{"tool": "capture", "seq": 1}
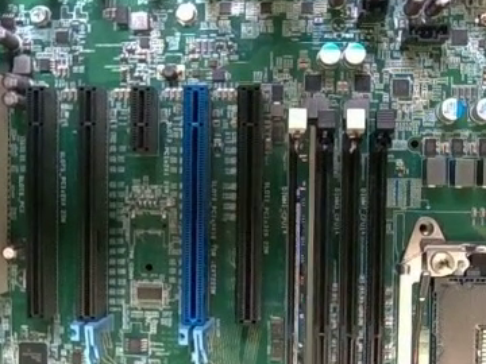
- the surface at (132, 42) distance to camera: 0.21 metres.
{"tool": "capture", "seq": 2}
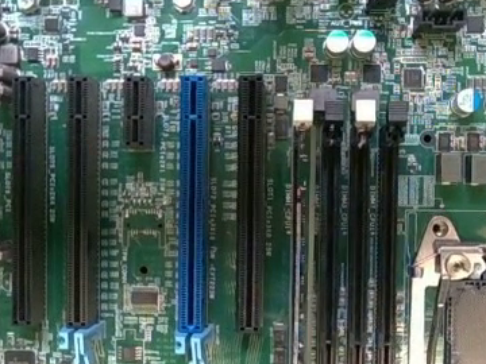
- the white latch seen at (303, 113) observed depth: 0.18 metres.
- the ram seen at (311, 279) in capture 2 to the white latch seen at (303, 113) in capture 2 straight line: 0.06 metres.
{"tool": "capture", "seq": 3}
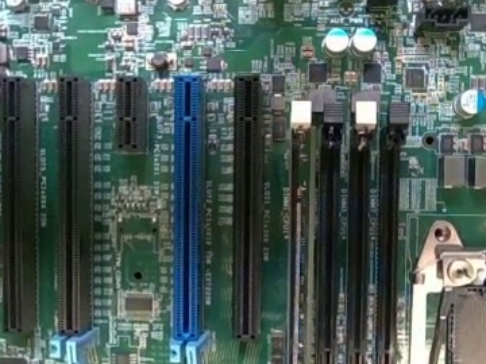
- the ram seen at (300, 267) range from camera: 0.19 metres.
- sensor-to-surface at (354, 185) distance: 0.18 metres.
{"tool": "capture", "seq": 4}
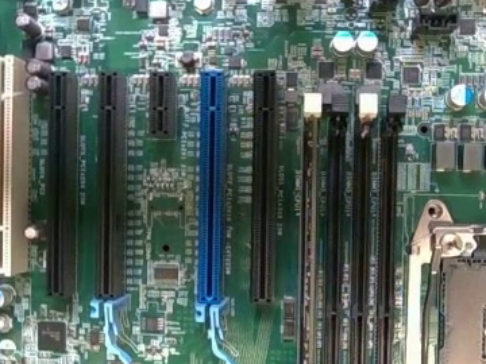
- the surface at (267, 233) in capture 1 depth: 0.21 metres.
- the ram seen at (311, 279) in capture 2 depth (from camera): 0.19 metres.
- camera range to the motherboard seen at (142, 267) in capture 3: 0.19 metres.
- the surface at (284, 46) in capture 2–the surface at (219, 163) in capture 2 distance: 0.05 metres.
